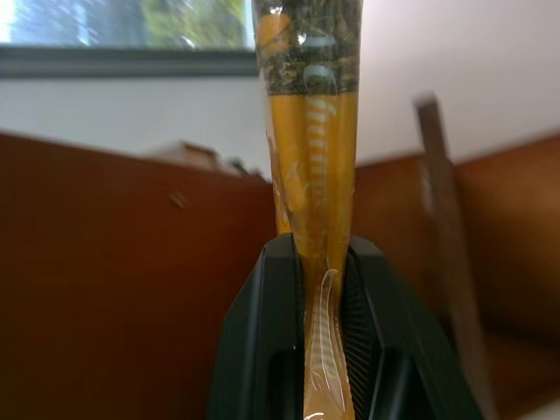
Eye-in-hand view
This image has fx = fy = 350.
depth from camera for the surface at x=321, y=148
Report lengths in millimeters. 71 mm
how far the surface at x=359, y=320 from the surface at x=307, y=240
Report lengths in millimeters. 20 mm
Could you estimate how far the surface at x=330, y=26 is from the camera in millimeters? 67 mm
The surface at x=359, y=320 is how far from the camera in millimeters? 70 mm
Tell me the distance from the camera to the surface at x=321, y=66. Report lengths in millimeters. 68 mm
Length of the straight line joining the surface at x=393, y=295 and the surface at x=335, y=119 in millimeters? 37 mm
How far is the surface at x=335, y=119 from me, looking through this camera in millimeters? 70 mm
